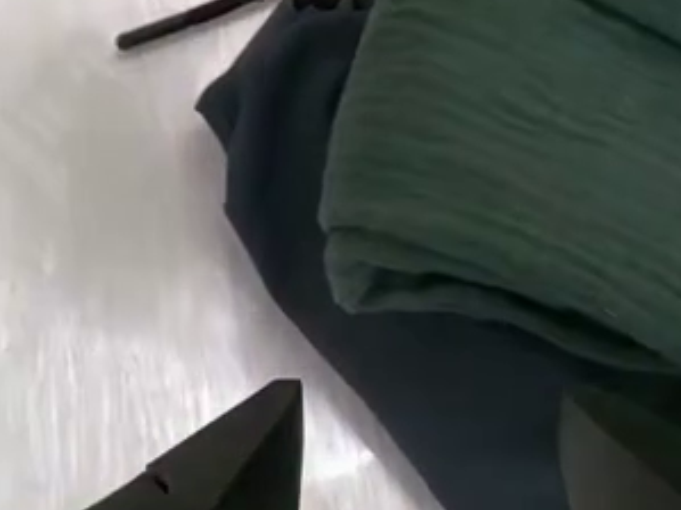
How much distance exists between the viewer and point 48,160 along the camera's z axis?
220mm

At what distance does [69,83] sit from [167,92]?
30mm

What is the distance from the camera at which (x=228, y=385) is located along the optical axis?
0.666 ft

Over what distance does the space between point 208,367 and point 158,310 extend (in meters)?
0.022

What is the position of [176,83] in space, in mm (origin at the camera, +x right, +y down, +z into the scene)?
(-52, -55, 240)

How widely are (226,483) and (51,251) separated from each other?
0.157 m

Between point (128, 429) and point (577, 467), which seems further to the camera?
point (128, 429)

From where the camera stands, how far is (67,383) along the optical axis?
0.195m

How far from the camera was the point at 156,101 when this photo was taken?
23.5 centimetres

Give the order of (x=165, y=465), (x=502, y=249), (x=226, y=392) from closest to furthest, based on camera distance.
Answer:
(x=165, y=465) < (x=502, y=249) < (x=226, y=392)

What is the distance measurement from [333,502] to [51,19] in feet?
0.572

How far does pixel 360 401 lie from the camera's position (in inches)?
8.19

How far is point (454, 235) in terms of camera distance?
145 mm

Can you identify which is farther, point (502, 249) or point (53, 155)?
point (53, 155)

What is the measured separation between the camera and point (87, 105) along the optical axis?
0.755 ft

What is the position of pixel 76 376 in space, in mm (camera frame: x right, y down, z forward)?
(-70, 33, 196)

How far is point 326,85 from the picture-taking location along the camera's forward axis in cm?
20.5
